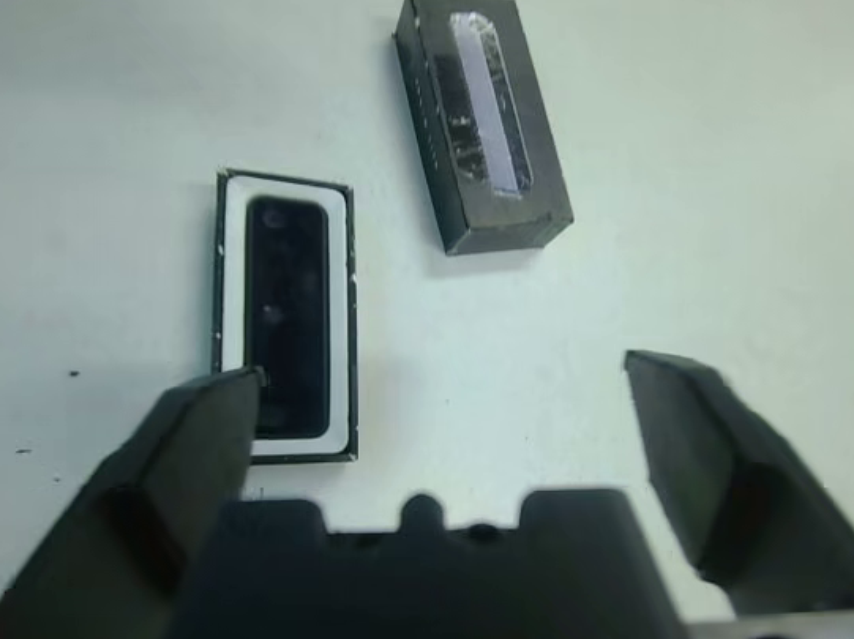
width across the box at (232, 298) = 4.7 cm
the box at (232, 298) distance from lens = 16.2 cm
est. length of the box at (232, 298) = 10.5 cm
